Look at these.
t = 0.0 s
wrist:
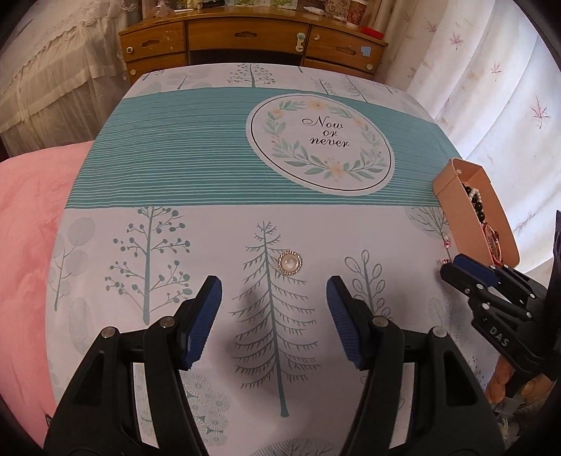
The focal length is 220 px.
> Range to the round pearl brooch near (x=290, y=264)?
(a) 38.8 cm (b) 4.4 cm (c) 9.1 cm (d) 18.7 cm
d
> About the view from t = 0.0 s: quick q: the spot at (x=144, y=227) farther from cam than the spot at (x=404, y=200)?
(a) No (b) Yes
a
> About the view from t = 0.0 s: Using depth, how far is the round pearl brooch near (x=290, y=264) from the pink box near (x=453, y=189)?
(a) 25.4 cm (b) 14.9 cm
a
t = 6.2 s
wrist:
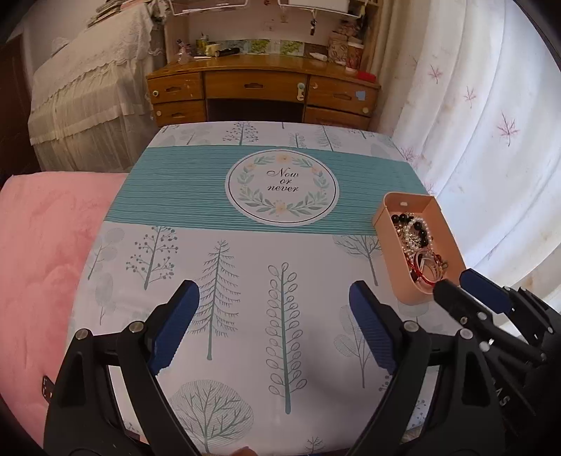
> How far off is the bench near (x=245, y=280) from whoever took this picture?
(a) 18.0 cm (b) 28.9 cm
b
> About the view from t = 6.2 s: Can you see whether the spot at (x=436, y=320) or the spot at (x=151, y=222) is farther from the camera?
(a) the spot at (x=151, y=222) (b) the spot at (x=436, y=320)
a
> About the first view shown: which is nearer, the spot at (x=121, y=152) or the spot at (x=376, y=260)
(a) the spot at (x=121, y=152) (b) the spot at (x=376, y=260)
b
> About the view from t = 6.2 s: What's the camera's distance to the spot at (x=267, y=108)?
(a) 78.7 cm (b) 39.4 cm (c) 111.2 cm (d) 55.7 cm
c
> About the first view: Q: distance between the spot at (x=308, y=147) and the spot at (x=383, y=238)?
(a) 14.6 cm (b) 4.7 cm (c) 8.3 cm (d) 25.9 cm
a
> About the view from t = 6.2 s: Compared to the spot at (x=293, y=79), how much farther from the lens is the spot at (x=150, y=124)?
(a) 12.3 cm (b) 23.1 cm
b
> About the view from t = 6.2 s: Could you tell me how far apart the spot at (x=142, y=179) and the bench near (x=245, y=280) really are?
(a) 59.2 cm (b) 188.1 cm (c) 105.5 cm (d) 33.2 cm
d
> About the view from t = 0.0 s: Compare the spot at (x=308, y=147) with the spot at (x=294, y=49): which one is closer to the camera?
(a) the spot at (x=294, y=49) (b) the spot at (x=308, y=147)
b
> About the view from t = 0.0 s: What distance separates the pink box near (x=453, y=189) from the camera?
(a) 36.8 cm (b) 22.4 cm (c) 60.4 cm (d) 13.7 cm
b
